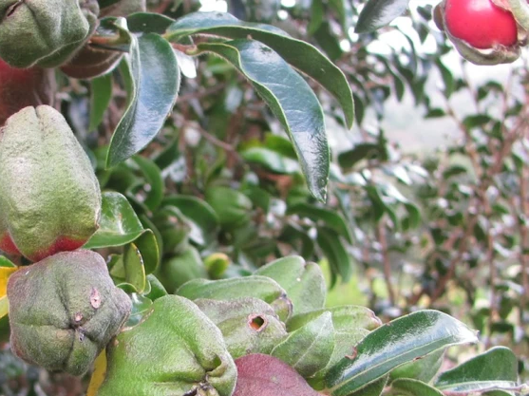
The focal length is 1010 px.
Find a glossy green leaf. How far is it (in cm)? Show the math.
Pixel: (278, 45)
Endpoints: (183, 16), (350, 88)
Apparent size = sqrt((350 - 183)^2 + (88 - 16)^2) = 182 px
True size: about 5.2 cm
Distance = focal length * true size / apparent size = 1010 * 5.2 / 182 = 28.9 cm
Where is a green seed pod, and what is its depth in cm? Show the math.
Pixel: (39, 187)
Endpoints: (35, 107), (43, 257)
Apparent size = sqrt((43 - 35)^2 + (257 - 107)^2) = 150 px
True size: about 3.7 cm
Distance = focal length * true size / apparent size = 1010 * 3.7 / 150 = 24.9 cm
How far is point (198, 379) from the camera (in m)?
0.233
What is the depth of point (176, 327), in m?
0.240
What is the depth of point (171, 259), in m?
0.381
